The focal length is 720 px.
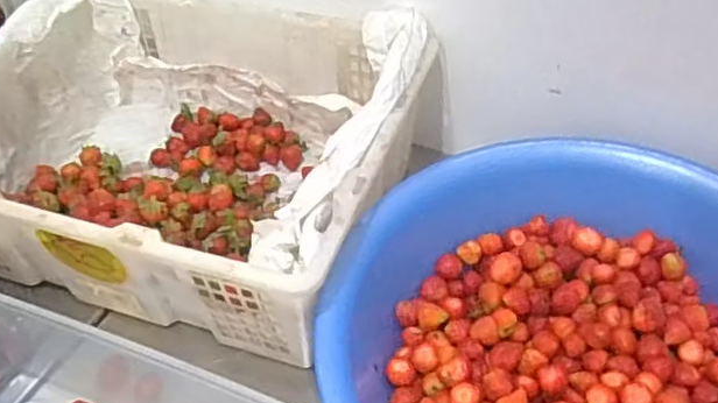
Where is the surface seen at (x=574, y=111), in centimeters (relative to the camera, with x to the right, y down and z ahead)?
(25.0, -10.5, 82.8)

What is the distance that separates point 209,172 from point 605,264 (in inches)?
17.81

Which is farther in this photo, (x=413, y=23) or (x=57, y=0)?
(x=57, y=0)

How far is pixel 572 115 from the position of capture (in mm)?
831

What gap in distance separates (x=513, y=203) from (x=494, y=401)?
21.3 cm

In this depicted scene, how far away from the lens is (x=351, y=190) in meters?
0.594

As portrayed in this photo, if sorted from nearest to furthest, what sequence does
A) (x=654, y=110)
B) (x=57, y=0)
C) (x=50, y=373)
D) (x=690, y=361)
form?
(x=690, y=361), (x=50, y=373), (x=654, y=110), (x=57, y=0)

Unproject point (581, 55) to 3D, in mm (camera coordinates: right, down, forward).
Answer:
(253, -166, 810)

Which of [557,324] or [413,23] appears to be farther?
[413,23]

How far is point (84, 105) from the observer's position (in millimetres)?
928

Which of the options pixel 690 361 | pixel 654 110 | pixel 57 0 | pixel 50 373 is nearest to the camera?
pixel 690 361

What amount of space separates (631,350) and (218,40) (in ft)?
1.879

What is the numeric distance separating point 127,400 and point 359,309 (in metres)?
0.242

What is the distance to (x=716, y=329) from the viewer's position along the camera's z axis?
0.634 metres

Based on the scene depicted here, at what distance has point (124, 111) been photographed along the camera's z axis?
0.967 metres

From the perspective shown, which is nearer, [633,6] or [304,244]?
[304,244]

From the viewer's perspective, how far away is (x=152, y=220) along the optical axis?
0.713m

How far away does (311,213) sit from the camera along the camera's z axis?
62.2cm

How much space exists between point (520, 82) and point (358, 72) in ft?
0.672

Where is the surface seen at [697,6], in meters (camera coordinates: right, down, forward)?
(0.331, -0.191, 0.695)

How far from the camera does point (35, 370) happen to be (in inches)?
27.10

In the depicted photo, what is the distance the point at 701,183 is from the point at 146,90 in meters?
0.696

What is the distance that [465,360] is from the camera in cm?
59.8
